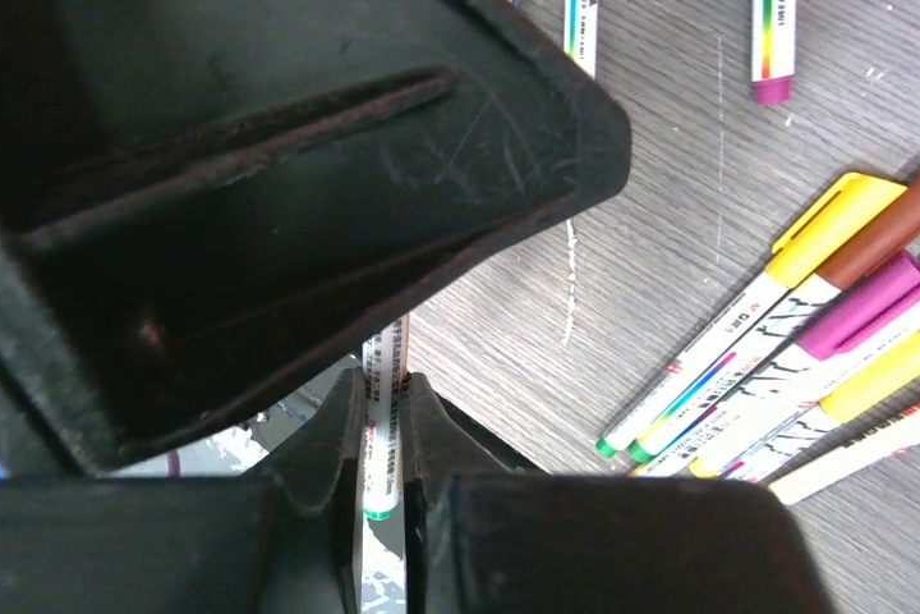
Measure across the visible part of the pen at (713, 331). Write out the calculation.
True size ≈ 13.4 cm
Edges: (603, 435), (876, 179)
Size in pixels = √((876 − 603)² + (435 − 179)²) = 374 px
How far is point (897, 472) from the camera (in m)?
0.203
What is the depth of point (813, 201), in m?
0.183
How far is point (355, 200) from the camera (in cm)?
6.7
